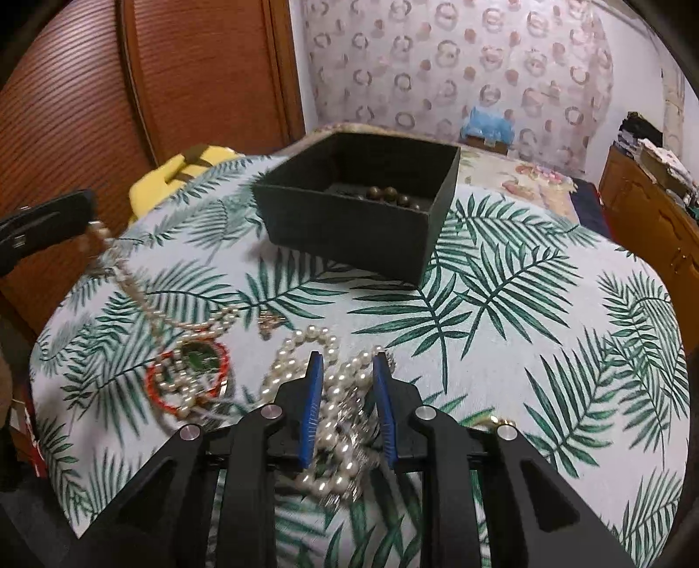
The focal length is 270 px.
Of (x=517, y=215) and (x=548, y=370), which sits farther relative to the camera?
(x=517, y=215)

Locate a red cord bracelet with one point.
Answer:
(188, 376)

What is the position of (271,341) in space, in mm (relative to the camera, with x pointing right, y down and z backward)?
(-47, 28, -156)

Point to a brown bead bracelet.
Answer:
[391,195]

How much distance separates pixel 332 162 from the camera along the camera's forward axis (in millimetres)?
251

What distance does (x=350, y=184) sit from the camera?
0.268 meters

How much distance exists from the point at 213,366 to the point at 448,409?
0.134m

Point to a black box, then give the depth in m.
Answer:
[345, 232], 0.167 m

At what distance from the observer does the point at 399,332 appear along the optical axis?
153 millimetres

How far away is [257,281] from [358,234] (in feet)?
0.269

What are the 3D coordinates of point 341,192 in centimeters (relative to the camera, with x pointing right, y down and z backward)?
(-0.7, -10.3, -25.8)

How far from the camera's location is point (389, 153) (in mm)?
230

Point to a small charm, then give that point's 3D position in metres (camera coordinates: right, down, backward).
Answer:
(271, 321), at (-0.049, 0.017, -0.165)

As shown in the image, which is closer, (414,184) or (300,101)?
(414,184)

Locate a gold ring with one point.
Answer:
[503,422]

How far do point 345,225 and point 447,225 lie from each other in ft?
0.332

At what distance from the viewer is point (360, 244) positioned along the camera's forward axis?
0.169 meters

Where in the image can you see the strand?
[131,284]

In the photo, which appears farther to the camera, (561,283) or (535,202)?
(535,202)

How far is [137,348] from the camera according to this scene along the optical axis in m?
0.158

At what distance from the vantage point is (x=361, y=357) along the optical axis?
0.144 metres

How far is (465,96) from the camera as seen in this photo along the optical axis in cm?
137.8

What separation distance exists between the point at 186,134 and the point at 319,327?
38.97 inches
